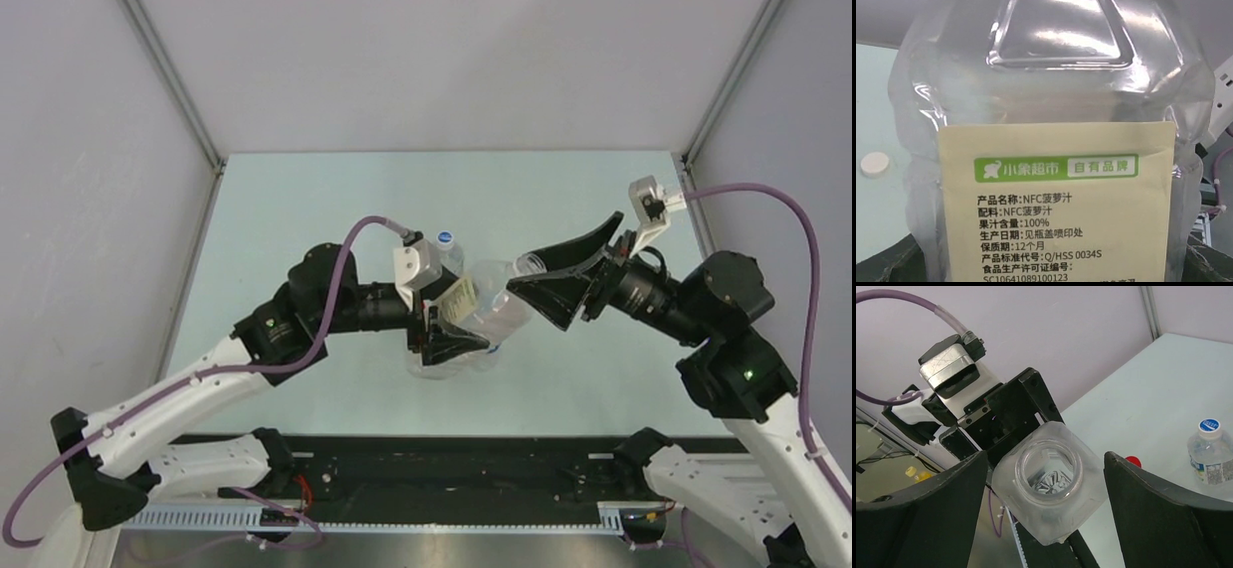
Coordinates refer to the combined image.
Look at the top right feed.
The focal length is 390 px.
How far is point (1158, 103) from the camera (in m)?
0.094
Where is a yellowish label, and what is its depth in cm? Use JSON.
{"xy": [1055, 265], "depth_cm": 9.4}
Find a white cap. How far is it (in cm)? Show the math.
Pixel: (874, 164)
Opposite edges: (861, 170), (888, 157)
Span in pixels = sqrt((888 - 861)^2 + (170 - 157)^2) = 30 px
True span: about 4.0 cm
Depth = focal length * true span / span in pixels = 390 * 4.0 / 30 = 52.0 cm
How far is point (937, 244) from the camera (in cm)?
10.3
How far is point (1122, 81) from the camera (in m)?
0.091
